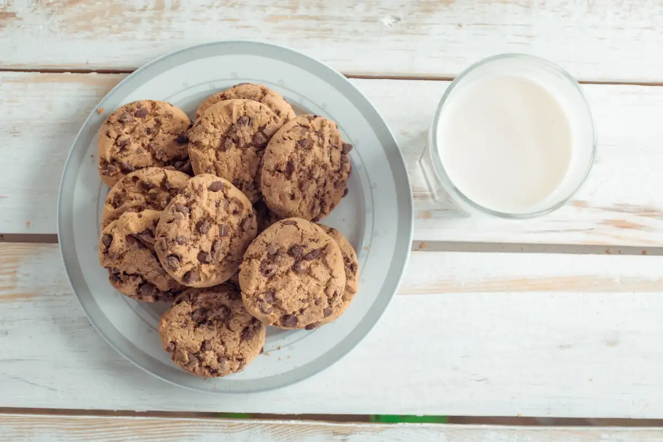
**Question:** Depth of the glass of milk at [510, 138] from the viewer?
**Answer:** Approximately 440mm

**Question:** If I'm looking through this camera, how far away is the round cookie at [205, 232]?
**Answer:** Approximately 416mm

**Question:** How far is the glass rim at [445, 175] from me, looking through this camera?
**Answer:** Approximately 432mm

